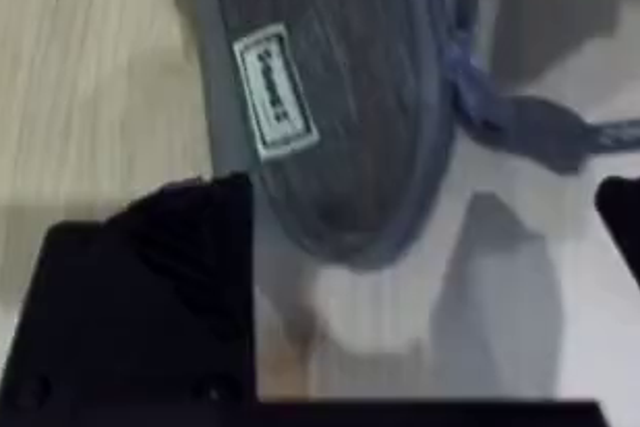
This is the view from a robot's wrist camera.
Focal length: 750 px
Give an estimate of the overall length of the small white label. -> Around 37mm
